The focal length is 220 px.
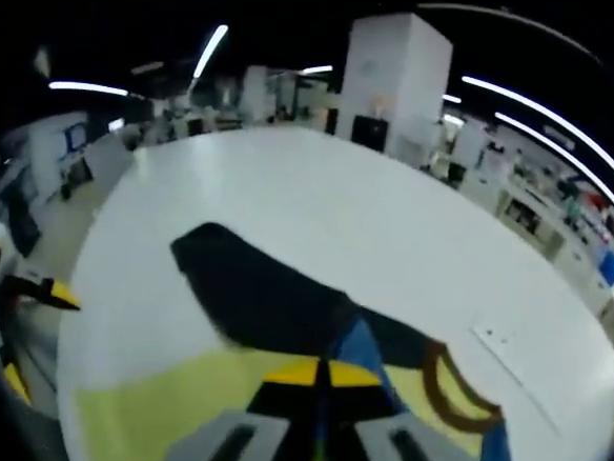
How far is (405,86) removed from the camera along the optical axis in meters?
1.99

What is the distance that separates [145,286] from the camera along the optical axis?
24.8 centimetres

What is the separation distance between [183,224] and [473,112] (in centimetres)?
669.3

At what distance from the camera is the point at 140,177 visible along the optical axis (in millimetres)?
624

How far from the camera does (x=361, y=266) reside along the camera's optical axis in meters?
0.32

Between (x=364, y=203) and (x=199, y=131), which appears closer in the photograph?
(x=364, y=203)

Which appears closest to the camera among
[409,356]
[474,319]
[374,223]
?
[409,356]

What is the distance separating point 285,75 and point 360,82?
3658mm

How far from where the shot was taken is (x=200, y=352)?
0.19 meters

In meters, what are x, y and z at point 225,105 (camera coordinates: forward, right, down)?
(4.719, -2.076, -3.234)

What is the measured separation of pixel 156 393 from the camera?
0.14 m

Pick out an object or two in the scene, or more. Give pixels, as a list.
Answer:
- brown ring marking (452, 396)

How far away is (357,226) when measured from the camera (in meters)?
0.42

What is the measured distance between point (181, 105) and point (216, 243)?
581.3 cm

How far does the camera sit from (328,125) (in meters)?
3.25

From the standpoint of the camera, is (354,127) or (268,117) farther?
(268,117)

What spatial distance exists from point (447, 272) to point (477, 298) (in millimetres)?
76

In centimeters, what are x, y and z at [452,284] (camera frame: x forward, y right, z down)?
(30.3, 24.4, 8.4)
